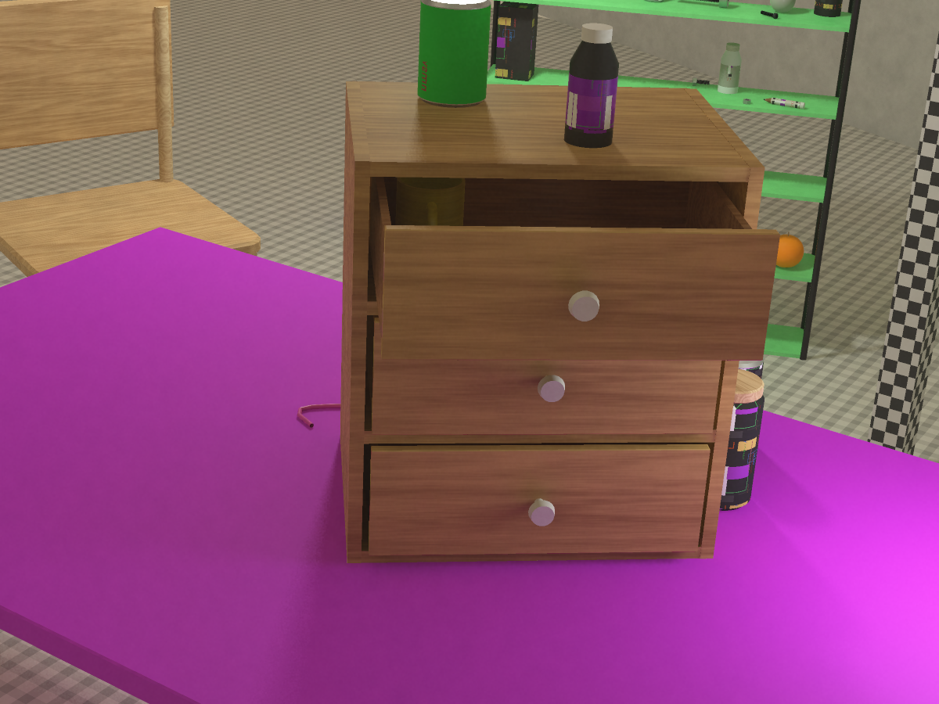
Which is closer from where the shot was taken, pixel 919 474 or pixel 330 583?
pixel 330 583

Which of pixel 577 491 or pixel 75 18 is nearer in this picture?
pixel 577 491

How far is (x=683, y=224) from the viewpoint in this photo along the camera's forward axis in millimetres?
1702

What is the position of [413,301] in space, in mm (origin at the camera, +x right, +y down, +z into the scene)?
(-50, -45, 1392)

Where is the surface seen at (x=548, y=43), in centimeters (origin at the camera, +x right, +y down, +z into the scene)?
(32.5, -127.5, 646.4)

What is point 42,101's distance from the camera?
3.020 m

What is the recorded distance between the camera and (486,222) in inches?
66.06

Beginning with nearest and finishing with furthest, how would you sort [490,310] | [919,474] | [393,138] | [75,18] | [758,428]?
[490,310] < [393,138] < [758,428] < [919,474] < [75,18]

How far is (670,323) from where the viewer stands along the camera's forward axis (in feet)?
4.682

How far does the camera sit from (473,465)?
1.614 meters

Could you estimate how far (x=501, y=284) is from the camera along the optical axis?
139.4 centimetres

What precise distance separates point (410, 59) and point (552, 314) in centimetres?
484.2

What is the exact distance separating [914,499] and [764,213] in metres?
2.868

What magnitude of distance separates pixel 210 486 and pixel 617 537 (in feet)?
1.554

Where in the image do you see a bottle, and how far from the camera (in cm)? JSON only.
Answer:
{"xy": [591, 89], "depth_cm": 152.8}

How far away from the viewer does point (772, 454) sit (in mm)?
1933

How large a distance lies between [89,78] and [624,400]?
1.809 m

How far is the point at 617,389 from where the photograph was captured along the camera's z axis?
1.594 meters
